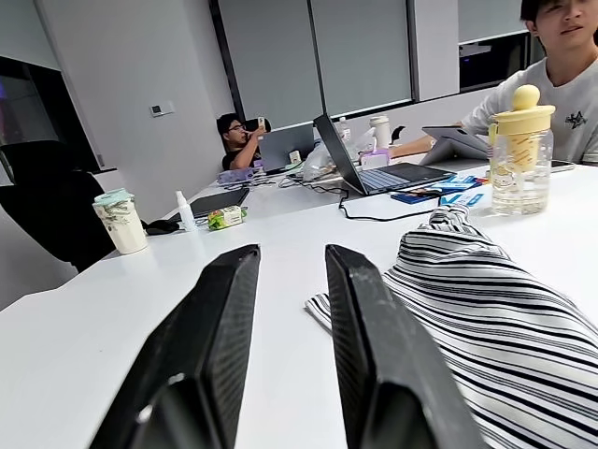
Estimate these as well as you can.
Q: camera to the yellow-capped bottle at column 522, row 150 distance pls
Roughly is fine. Spell it out.
A: Forty-four centimetres
Q: Compare the striped cloth at column 486, row 280 with point column 489, row 359: which one is closer to the camera?
A: Point column 489, row 359
Q: Kindly provide the distance between point column 90, row 321 and the striped cloth at column 486, row 280. Roughly is fine. Spell it out.
A: Fifty-four centimetres
Q: 50 centimetres: is the cup at column 121, row 220 farther than that from the camera?
A: Yes
Q: Tell me how far into the scene point column 530, row 382 sits, measured from the camera. Roughly is fine. Spell it out.
A: Nineteen centimetres
Q: How far off is point column 90, row 321 from whoever took this picture? Roughly is fine. Spell it out.
A: Forty-four centimetres
